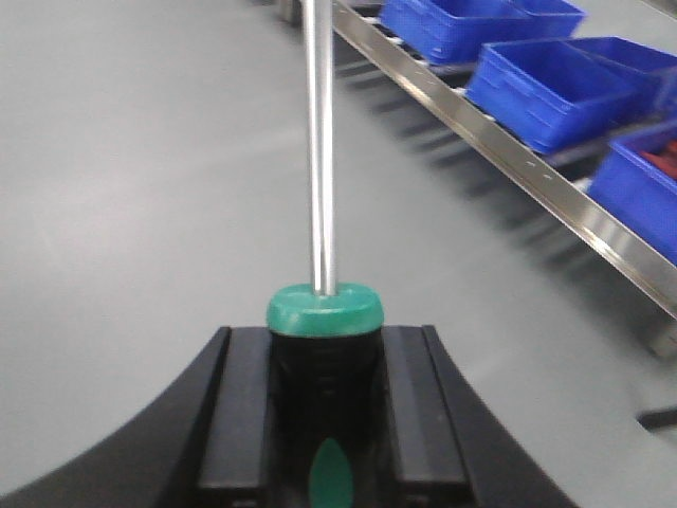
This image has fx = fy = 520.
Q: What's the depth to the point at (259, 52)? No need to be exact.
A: 225 cm.
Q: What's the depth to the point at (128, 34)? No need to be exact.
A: 219 cm.
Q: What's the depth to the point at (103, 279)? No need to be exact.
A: 139 cm.
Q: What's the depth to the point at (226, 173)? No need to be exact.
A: 172 cm.
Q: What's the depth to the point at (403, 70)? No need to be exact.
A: 169 cm.
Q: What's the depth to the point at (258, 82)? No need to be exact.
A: 210 cm.
